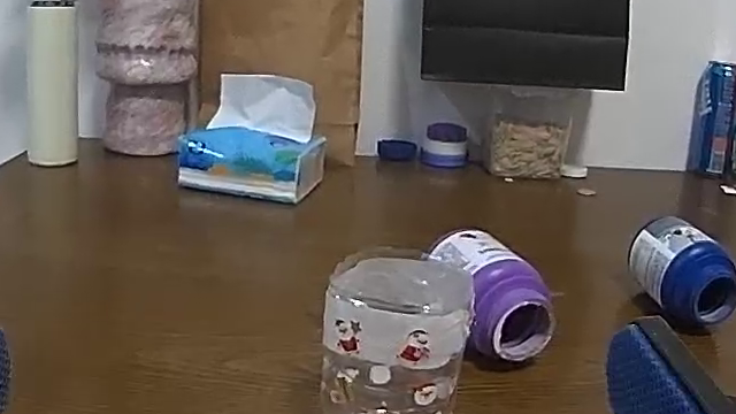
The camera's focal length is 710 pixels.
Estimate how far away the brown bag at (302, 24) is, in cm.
92.6
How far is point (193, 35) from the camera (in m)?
0.900
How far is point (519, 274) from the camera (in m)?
0.406
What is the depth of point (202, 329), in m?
0.444
